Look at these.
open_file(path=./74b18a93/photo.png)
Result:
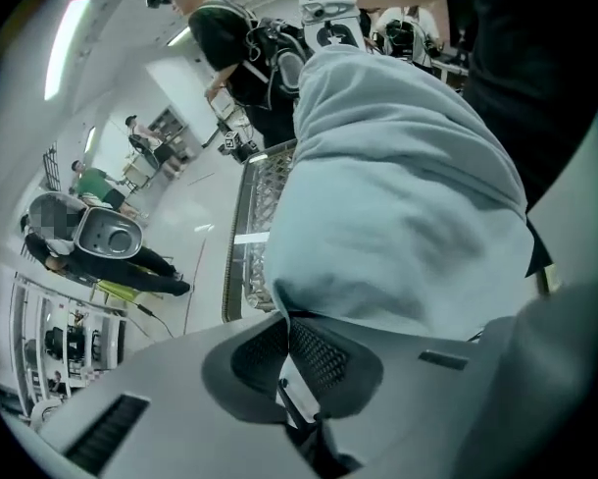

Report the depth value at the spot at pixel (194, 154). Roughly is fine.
2.6 metres

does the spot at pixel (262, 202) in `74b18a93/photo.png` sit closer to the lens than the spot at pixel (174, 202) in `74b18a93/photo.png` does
yes

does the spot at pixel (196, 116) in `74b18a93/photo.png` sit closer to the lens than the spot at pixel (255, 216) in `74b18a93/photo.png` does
no

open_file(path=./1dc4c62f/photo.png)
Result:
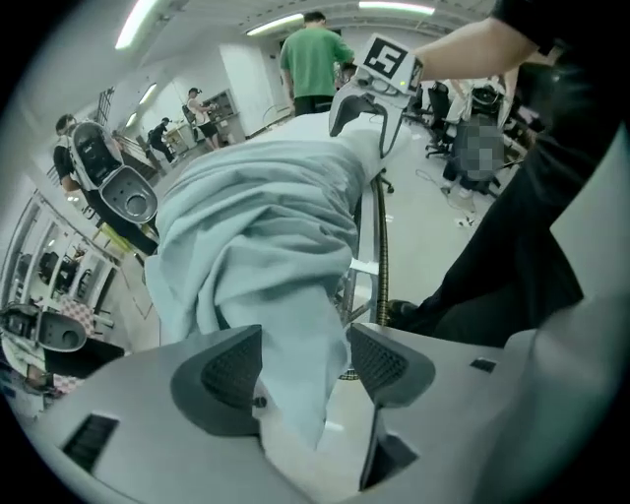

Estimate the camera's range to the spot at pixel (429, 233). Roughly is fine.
1.0 metres

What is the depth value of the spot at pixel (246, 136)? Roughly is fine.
2.8 metres

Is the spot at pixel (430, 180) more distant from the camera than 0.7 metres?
yes

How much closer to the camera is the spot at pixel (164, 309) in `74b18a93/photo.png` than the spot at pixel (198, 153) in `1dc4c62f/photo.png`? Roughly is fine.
1.5 metres

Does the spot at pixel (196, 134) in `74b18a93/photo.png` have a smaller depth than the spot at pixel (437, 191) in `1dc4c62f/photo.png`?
no

